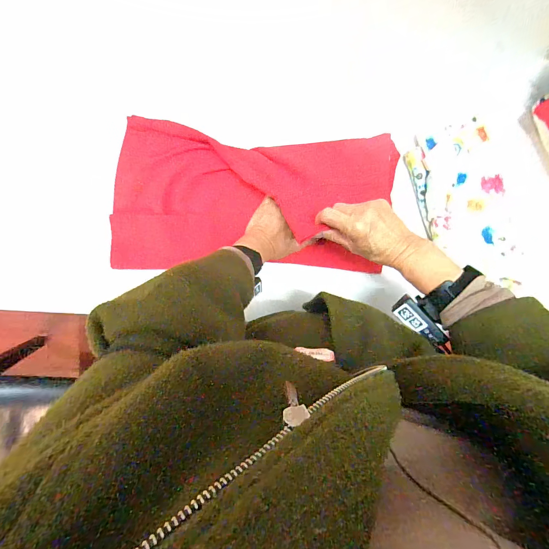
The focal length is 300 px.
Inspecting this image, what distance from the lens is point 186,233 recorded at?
1.716ft

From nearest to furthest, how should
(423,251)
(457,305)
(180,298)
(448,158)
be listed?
(180,298)
(457,305)
(423,251)
(448,158)

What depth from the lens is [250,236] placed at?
18.83 inches

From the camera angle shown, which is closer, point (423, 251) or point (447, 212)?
point (423, 251)

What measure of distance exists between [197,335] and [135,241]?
0.30 m

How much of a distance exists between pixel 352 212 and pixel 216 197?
9.52 inches

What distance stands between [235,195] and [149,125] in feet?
0.55

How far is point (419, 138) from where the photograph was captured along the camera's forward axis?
20.41 inches

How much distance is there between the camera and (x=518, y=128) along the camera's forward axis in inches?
20.61

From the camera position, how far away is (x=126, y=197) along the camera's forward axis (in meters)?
0.49

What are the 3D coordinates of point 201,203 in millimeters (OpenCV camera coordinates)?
(-124, -121, 513)

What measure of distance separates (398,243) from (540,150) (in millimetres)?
393

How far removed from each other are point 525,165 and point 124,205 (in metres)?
0.67

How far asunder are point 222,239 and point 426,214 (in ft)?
1.17

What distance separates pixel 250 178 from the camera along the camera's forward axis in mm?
506

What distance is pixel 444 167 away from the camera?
487 millimetres

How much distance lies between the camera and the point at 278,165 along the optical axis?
20.04 inches

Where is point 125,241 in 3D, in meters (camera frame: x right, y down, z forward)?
(-0.245, -0.054, 0.497)

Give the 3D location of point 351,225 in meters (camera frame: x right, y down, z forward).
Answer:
(0.095, -0.060, 0.370)

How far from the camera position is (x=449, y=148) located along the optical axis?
1.582 ft

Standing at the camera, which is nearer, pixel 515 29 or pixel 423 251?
pixel 423 251

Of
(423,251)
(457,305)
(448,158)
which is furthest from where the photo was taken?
(448,158)
